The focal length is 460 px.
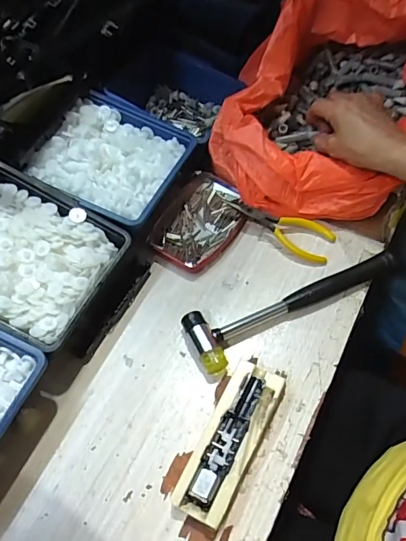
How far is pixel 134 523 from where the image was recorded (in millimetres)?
359

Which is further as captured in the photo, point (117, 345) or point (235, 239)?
point (235, 239)

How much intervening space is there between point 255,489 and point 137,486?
3.94 inches

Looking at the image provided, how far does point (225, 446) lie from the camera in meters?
0.37

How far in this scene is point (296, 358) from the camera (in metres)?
0.44

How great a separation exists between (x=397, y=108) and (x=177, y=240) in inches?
11.61

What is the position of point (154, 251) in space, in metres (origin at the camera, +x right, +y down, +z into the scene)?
(-0.052, -0.020, 0.491)

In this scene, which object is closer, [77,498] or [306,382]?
[77,498]

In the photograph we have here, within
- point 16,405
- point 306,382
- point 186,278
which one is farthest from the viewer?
point 186,278

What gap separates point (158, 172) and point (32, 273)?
0.18 metres

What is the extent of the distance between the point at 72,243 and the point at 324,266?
258 mm

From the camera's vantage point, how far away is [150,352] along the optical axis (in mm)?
440

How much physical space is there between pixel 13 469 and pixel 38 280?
0.17 meters

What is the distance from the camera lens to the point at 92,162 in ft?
1.63

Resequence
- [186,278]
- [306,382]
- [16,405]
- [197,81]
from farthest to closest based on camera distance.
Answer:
[197,81] → [186,278] → [306,382] → [16,405]

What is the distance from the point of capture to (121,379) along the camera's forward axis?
0.43 metres

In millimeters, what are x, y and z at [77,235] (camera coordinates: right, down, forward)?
(-120, -33, 446)

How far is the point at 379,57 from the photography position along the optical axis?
0.58 metres

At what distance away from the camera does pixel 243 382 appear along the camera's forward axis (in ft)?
1.32

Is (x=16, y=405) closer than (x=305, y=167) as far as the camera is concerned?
Yes

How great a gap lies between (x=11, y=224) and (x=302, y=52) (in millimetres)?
383

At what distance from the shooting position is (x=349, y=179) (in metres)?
0.49

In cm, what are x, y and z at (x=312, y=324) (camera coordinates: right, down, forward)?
(11.0, 5.5, 45.7)
